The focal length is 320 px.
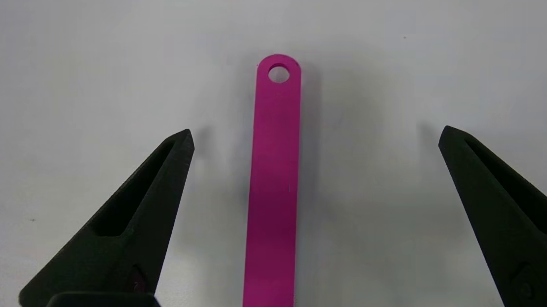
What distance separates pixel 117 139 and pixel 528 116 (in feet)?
0.665

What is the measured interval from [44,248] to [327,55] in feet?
0.511

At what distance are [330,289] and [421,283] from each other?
4.1cm

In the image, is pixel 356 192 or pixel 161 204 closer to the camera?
pixel 161 204

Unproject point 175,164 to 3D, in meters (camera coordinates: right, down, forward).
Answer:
(-0.033, 0.004, 0.111)

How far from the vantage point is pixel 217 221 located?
0.476 feet

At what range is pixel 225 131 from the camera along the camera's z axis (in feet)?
0.503

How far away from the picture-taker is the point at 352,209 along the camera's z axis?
146 millimetres

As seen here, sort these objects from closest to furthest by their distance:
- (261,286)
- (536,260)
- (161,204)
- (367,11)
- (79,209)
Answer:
(536,260) → (161,204) → (261,286) → (79,209) → (367,11)

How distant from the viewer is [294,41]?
163mm

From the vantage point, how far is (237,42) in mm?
163

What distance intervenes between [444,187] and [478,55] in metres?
0.074

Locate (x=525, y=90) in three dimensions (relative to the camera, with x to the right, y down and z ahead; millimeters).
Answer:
(130, -33, 158)

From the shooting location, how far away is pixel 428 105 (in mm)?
156

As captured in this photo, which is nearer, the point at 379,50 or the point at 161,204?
the point at 161,204

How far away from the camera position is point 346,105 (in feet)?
0.511

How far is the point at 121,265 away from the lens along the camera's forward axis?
0.246 feet
